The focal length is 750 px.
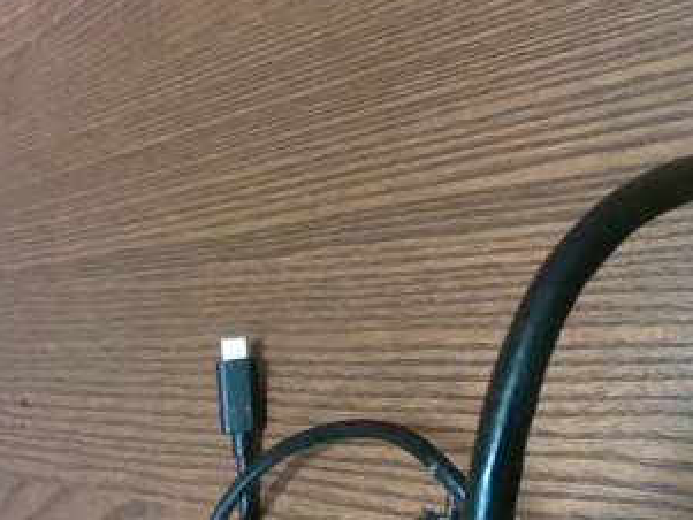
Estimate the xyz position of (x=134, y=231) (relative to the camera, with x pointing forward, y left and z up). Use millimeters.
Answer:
(316, 81, 11)

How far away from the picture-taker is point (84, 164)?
35.7cm

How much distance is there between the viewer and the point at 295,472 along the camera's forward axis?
226mm

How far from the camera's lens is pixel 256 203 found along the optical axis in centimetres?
26.7

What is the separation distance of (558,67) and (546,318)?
0.451ft

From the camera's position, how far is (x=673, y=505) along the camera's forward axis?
147 mm

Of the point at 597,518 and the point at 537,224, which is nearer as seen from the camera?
the point at 597,518

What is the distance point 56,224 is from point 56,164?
31 millimetres

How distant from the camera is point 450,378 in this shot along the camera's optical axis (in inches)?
7.67

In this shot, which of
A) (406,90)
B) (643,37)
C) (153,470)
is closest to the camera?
(643,37)

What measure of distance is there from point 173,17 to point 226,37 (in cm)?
4.3

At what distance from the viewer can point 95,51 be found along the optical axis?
1.227 ft

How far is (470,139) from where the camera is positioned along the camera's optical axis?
208mm

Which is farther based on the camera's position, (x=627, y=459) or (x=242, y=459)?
(x=242, y=459)

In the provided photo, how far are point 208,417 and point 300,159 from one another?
0.300ft

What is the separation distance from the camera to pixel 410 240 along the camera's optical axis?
0.215 m

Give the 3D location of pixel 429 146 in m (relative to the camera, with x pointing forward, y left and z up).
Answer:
(0.218, -0.025, 0.033)

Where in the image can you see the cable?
[521, 373]
